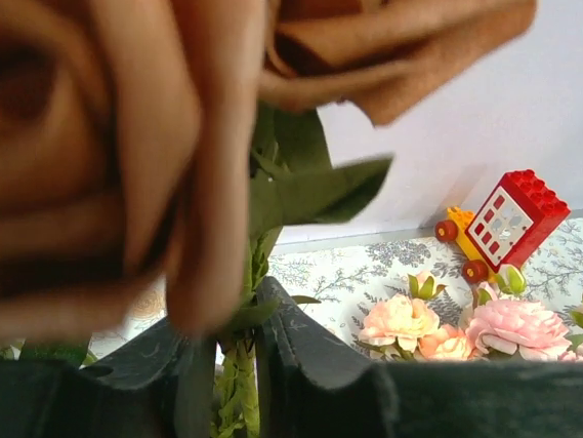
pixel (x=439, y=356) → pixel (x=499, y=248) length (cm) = 16.6
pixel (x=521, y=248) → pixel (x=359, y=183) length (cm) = 45.9
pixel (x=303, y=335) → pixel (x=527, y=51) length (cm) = 44.3
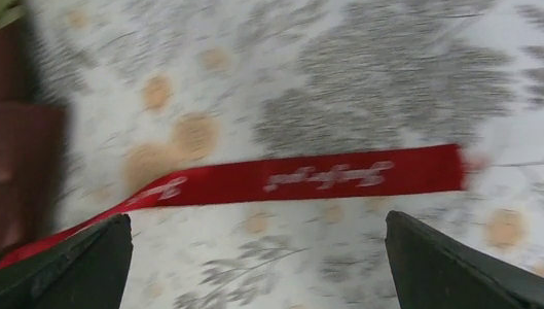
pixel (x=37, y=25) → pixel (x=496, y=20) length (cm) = 29.3
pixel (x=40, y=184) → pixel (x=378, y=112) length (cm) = 21.8
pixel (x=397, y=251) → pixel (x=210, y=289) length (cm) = 18.0
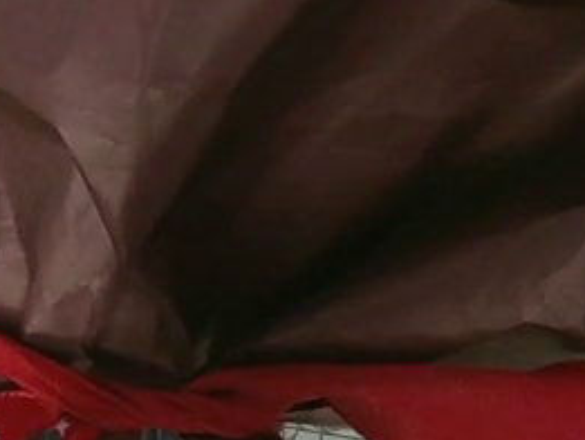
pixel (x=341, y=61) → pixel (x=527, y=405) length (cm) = 5.7
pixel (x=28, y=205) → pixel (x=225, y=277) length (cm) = 3.2
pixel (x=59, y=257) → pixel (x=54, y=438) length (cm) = 2.8
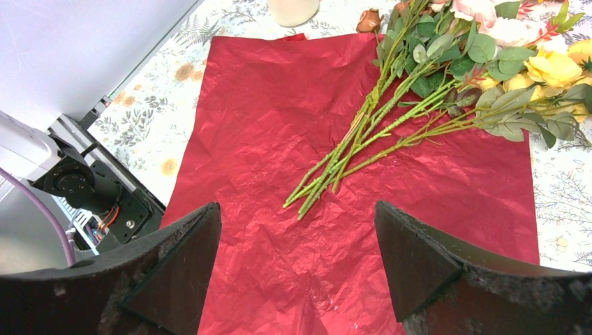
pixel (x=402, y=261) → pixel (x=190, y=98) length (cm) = 58.5
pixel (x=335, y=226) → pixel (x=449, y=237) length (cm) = 33.6
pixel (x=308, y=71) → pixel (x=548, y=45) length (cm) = 34.4
